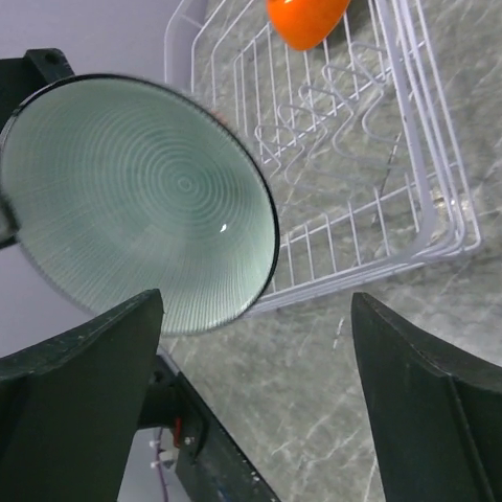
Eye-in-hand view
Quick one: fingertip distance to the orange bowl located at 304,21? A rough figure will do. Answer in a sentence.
The gap from the gripper tips to the orange bowl located at 304,21 is around 14 inches.

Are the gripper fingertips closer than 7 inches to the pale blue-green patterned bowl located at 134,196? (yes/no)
yes

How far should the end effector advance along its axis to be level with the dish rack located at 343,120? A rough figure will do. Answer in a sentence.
To be level with the dish rack, the gripper must still advance 12 inches.

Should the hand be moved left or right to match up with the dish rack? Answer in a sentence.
Relative to the end effector, the dish rack falls on the right.

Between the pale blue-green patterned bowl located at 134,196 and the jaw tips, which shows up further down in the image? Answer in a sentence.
The jaw tips are further down in the image.

